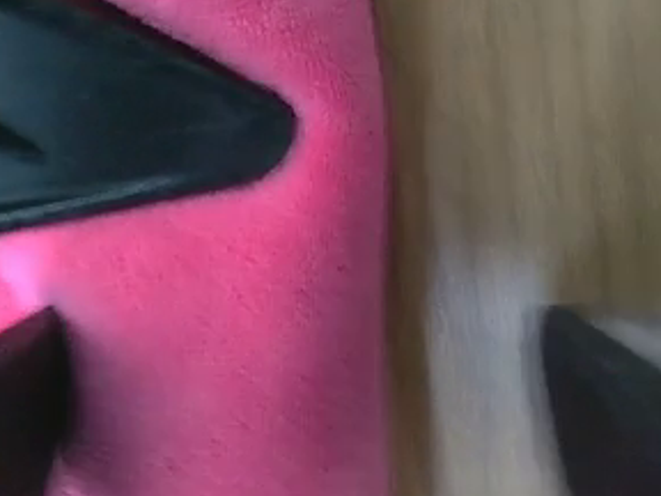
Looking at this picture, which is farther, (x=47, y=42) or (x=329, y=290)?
(x=329, y=290)

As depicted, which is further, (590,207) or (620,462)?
(590,207)

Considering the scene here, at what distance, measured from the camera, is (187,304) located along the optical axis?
0.435 ft

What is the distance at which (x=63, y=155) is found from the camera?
119 millimetres

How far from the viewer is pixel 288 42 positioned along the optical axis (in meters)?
0.123

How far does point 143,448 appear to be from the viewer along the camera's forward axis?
0.137m

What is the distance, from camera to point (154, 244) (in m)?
0.131

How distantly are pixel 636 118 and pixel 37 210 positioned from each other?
9.0 cm

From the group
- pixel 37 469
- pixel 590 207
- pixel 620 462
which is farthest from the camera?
pixel 590 207

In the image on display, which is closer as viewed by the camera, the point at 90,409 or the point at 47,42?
the point at 47,42

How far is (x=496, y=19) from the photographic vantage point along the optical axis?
0.457 ft

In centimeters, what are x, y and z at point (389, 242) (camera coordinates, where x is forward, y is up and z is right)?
(16.3, 0.1, 1.1)

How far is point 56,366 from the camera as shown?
135 millimetres

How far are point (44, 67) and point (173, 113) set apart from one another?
0.017 meters

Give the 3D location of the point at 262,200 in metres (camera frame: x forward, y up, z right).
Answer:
(0.129, 0.007, -0.010)

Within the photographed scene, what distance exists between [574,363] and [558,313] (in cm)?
1.6

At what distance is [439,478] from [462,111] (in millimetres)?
77

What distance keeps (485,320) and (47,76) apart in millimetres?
87

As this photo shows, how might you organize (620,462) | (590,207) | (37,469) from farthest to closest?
(590,207), (37,469), (620,462)

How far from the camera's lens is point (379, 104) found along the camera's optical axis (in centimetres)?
14.2

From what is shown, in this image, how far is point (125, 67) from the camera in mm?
115

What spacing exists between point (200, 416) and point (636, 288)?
0.074 m

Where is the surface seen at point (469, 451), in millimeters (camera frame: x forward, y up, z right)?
(176, -40, 27)
